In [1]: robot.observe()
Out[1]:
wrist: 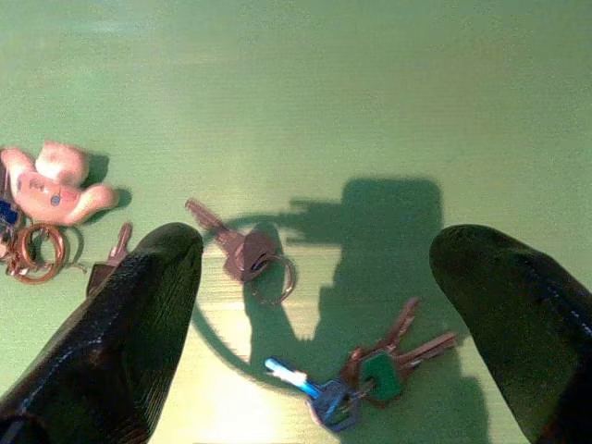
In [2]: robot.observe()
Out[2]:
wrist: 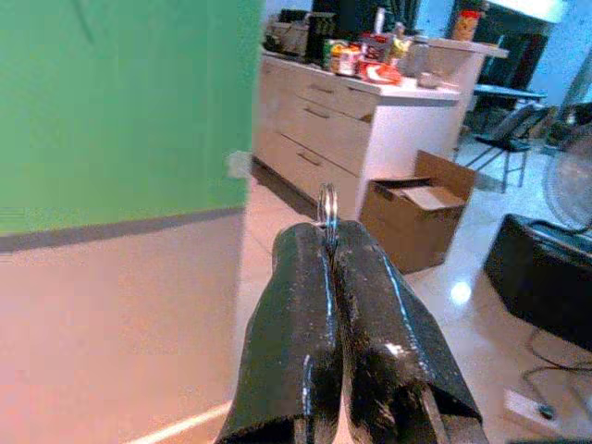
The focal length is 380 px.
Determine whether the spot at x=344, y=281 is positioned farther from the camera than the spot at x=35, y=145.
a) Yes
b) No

b

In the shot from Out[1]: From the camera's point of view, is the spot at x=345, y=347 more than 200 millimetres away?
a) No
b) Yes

a

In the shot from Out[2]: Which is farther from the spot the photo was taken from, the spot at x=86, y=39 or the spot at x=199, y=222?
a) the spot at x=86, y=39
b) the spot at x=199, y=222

b

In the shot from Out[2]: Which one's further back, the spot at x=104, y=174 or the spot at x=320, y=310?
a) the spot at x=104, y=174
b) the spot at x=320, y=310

a

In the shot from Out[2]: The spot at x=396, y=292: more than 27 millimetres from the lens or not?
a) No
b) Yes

b

